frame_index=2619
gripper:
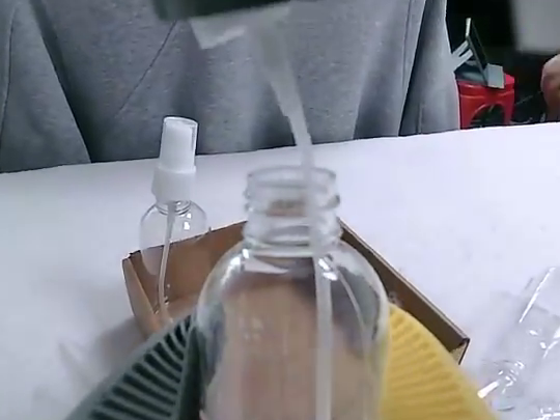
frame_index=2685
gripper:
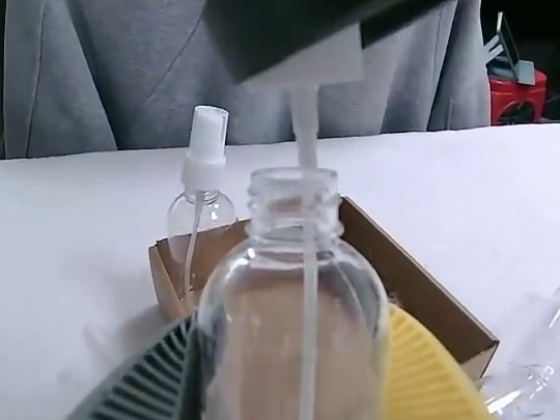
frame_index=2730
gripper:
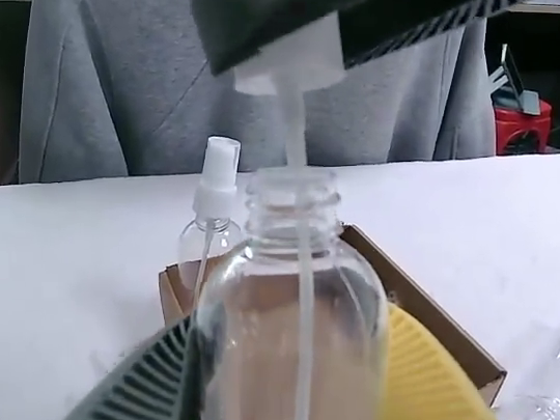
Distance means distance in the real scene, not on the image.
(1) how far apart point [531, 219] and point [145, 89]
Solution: ~0.391 m
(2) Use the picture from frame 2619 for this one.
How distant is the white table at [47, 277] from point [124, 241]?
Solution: ~0.059 m
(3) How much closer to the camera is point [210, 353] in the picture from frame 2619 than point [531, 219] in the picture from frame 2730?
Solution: 0.342 m
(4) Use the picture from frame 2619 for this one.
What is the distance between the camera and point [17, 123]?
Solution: ~0.458 m
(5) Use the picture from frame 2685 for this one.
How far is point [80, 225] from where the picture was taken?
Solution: ~0.364 m
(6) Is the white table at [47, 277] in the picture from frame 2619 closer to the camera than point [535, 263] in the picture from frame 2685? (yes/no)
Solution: Yes
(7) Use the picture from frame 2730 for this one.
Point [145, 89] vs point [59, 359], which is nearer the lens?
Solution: Point [59, 359]
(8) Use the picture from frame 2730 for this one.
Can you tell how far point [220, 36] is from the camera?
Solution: ~0.085 m
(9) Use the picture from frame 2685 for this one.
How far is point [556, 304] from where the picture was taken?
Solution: ~0.340 m
